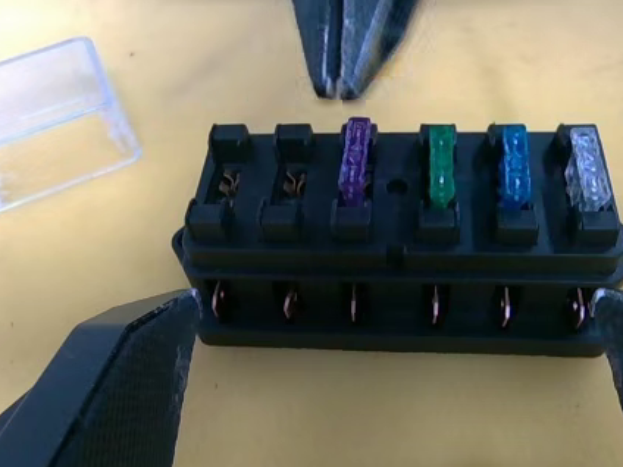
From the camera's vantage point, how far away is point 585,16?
0.206m

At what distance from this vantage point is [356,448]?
0.126 m

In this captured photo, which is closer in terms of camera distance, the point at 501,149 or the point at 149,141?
the point at 501,149

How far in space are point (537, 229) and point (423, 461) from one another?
0.055m

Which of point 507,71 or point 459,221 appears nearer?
point 459,221

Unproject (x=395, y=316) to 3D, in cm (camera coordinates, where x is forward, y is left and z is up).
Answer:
(13.5, -2.0, -2.0)

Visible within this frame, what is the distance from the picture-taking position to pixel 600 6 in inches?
8.24

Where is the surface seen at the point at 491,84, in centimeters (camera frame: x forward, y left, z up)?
(19.1, -6.0, 4.9)

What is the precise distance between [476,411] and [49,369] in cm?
9.5

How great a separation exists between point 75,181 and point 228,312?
0.261ft

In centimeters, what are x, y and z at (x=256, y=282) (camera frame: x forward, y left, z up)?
(13.2, 1.2, -1.1)

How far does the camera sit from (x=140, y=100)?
0.670ft

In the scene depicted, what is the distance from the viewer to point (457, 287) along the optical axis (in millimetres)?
125

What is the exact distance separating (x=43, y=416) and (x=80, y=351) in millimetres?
11

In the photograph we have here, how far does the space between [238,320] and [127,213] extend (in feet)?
0.191

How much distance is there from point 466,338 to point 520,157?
0.043m

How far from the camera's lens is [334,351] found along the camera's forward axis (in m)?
0.144

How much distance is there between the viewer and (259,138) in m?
0.148

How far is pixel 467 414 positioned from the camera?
12.9 cm

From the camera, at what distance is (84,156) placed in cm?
19.2

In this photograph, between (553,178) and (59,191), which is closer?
(553,178)
